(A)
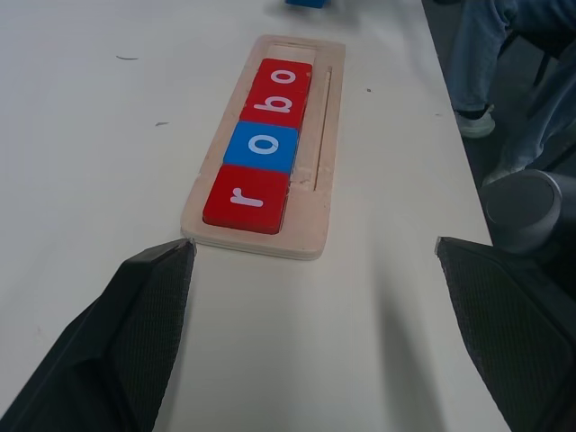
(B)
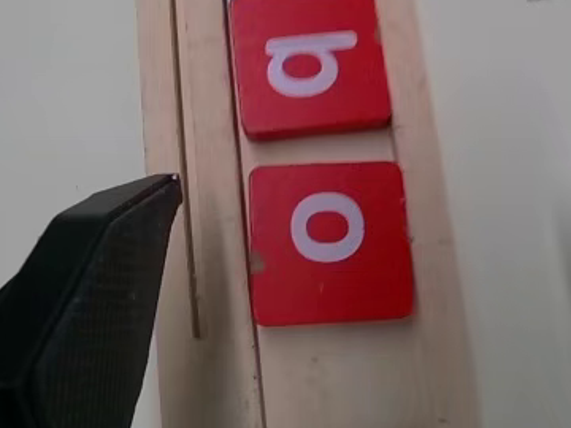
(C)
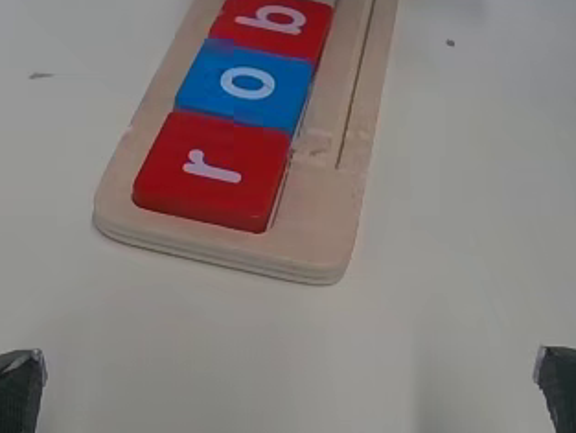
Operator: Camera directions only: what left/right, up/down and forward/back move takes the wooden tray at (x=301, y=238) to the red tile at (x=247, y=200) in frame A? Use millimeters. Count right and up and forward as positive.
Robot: [-25, +18, +3]
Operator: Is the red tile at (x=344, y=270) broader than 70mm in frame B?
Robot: No.
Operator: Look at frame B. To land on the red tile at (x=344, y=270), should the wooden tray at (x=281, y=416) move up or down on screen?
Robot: up
